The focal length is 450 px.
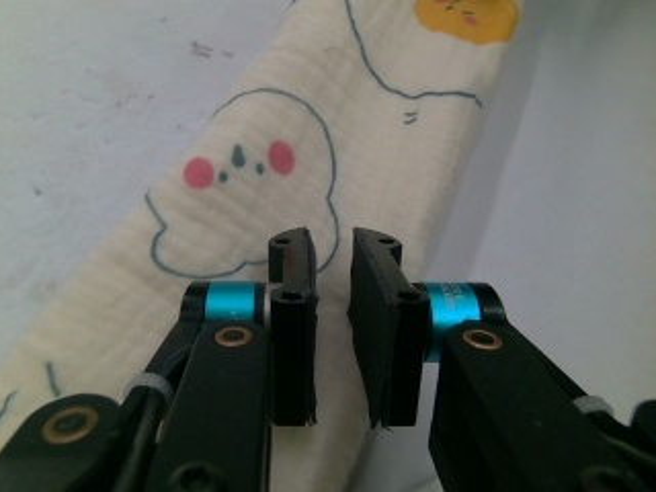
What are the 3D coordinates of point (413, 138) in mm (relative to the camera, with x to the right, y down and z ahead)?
(25, -33, 138)

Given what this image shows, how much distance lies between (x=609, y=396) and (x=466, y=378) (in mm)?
81

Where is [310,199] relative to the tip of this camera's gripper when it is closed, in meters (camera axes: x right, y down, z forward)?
(-0.004, -0.018, 0.002)

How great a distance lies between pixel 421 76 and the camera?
154mm

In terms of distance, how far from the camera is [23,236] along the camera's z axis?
0.12 meters

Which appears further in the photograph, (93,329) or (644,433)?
(93,329)

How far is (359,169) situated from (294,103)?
2.7 centimetres

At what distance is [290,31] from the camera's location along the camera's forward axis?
0.14m

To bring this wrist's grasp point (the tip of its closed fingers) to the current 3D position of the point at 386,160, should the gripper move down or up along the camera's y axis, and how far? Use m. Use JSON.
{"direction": "up", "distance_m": 0.031}

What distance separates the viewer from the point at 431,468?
0.343 ft

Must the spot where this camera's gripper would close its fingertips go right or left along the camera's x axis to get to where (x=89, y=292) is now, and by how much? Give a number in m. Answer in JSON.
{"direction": "left", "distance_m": 0.051}

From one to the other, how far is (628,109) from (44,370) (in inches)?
8.12

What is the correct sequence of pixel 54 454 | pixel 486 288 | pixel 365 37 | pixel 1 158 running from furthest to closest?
pixel 365 37 > pixel 1 158 > pixel 486 288 > pixel 54 454

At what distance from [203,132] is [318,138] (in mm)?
32

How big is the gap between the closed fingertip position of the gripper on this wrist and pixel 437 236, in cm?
3.3

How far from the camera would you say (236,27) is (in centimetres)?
16.9

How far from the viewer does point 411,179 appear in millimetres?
127

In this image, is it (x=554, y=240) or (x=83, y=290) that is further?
(x=554, y=240)

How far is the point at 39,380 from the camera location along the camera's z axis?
0.08 m

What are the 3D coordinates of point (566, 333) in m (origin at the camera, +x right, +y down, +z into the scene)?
(0.065, 0.024, 0.127)

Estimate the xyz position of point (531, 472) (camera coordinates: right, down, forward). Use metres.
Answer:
(0.021, 0.024, 0.048)

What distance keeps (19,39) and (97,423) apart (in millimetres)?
157

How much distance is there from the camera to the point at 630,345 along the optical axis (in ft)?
0.42

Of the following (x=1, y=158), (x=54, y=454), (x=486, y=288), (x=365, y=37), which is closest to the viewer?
(x=54, y=454)

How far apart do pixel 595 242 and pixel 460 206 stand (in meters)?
0.04

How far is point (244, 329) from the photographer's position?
0.07 metres

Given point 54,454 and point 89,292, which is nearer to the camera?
point 54,454
